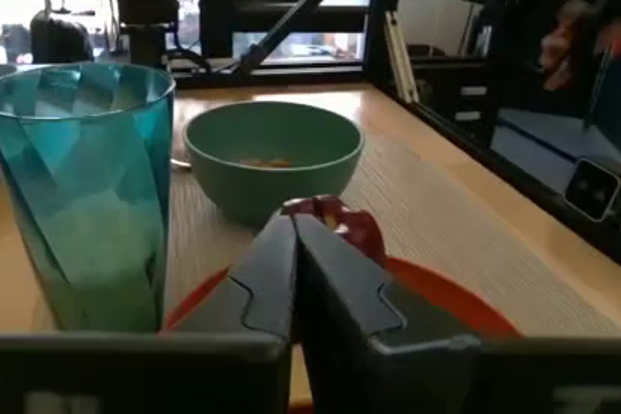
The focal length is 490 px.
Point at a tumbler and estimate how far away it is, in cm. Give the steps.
Position in the image: (83, 197)
Endpoints: (10, 193), (168, 199)
Size in pixels = √((168 - 10)² + (199 - 193)²) = 158 px
True size ≈ 7.1 cm
Depth = focal length · true size / size in pixels = 490 · 7.1 / 158 = 22.0 cm
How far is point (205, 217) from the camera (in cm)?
42.2
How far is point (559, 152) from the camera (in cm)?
259.1
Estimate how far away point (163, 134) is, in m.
0.23
